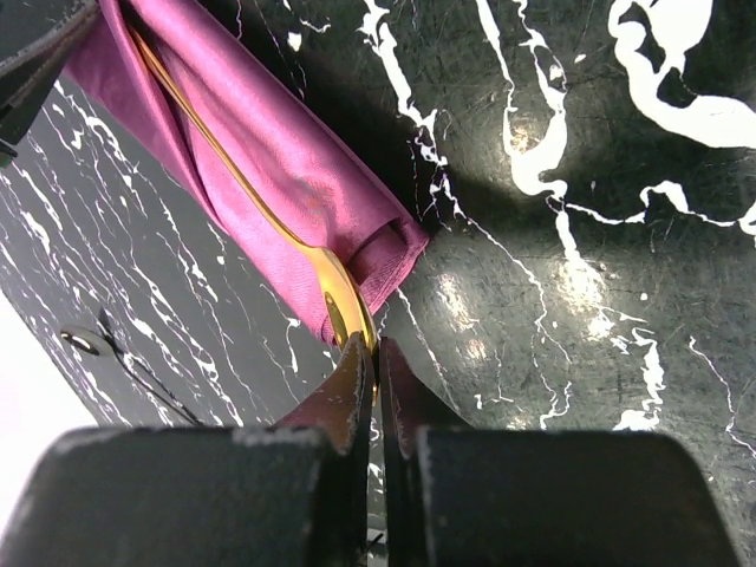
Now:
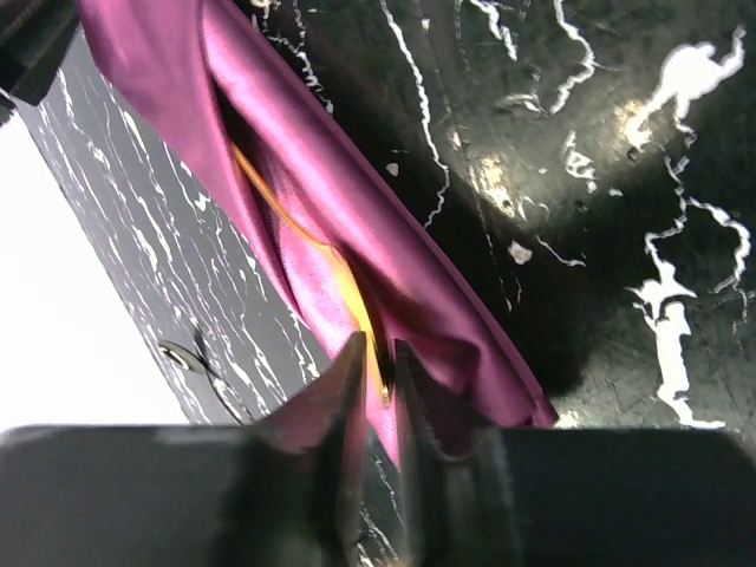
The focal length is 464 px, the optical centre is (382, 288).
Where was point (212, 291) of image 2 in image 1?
[102, 241]
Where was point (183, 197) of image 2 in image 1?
[60, 144]
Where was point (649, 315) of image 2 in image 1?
[374, 45]
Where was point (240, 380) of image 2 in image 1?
[143, 337]
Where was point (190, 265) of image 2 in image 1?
[79, 222]
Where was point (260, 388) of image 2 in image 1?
[161, 331]
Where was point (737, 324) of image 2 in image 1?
[415, 19]
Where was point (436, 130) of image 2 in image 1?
out of view
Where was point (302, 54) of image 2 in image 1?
out of view
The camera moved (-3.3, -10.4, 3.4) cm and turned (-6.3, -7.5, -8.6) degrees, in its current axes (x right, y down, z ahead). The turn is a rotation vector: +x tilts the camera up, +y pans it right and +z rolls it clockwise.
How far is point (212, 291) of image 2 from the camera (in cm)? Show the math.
In image 1: (102, 241)
Lens distortion: small
With the camera's turn undone = (102, 241) rotated by (6.3, 7.5, 8.6) degrees = (187, 158)
Shift in y = 158 - 291 = -133 px
Pixels from centre = 158 - 288 = -130 px
Depth = (focal length · move down - pixels from centre · move ahead) / shift = (464 · (-10.4) - (-130) · 3.4) / (-133) = (-4825.6 - (-442)) / (-133) = -4383.6 / (-133) = 33.0 cm
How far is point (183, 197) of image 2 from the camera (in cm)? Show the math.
In image 1: (60, 144)
Lens distortion: small
With the camera's turn undone = (60, 144) rotated by (6.3, 7.5, 8.6) degrees = (158, 58)
Shift in y = 58 - 197 = -139 px
Pixels from centre = 58 - 288 = -230 px
Depth = (focal length · move down - pixels from centre · move ahead) / shift = (464 · (-10.4) - (-230) · 3.4) / (-139) = (-4825.6 - (-782)) / (-139) = -4043.6 / (-139) = 29.1 cm
